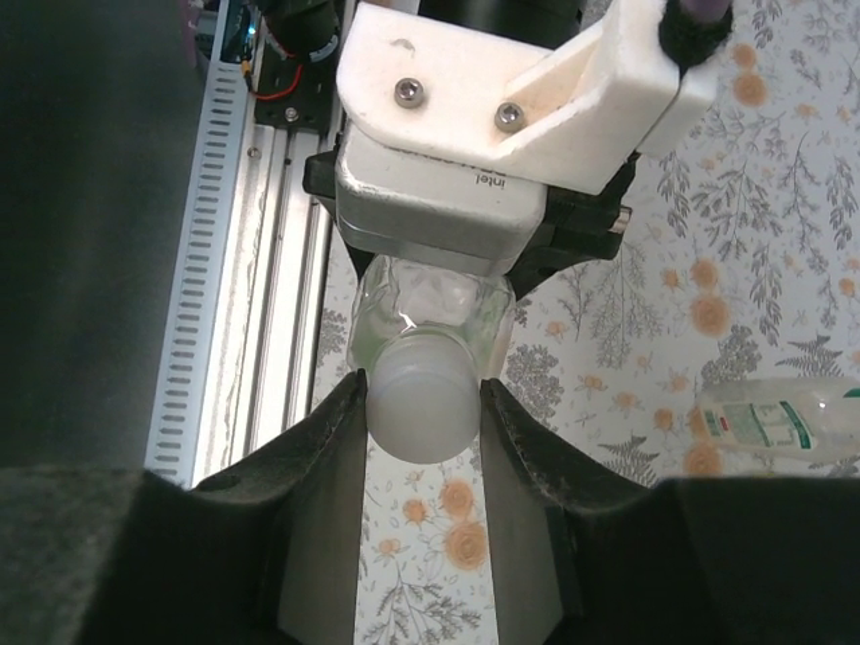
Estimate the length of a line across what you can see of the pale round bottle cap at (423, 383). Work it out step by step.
Physical size: about 3.7 cm
Opposite edges: (423, 333), (423, 462)
Size in pixels = 462 - 333 = 129 px
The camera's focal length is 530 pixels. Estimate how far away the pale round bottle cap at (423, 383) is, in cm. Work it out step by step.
Distance from the camera = focal length * physical size / size in pixels = 530 * 3.7 / 129 = 15.2 cm
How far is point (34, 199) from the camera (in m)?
0.467
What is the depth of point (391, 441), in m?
0.147
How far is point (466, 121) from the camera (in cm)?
10.2
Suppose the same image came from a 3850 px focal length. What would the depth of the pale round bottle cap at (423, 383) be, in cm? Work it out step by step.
Distance from the camera = focal length * physical size / size in pixels = 3850 * 3.7 / 129 = 110.4 cm
